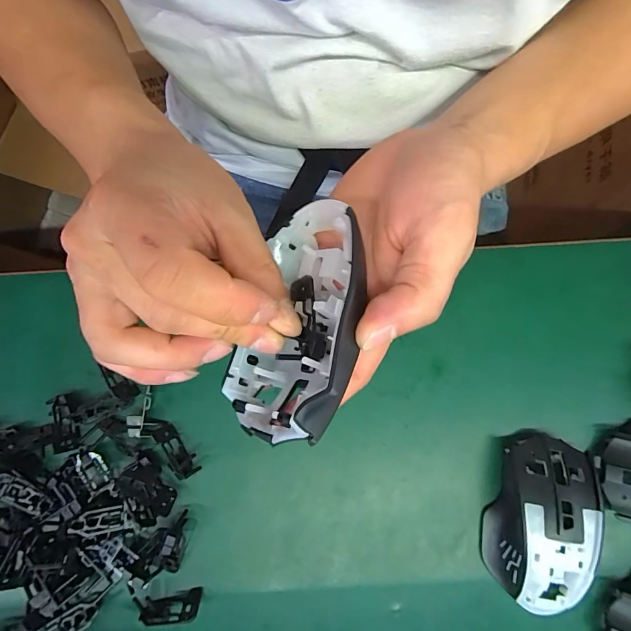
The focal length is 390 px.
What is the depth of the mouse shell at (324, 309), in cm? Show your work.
Endpoints: (344, 204), (267, 442)
Physical span ≈ 12.3 cm
Span in the image = √((344 - 267)² + (442 - 204)²) = 250 px
Distance = focal length × physical span / span in the image = 390 × 12.3 / 250 = 19.2 cm
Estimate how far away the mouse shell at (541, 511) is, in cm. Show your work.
Endpoints: (539, 431), (539, 615)
Physical span ≈ 12.9 cm
Span in the image = 615 - 431 = 184 px
Distance = focal length × physical span / span in the image = 390 × 12.9 / 184 = 27.3 cm
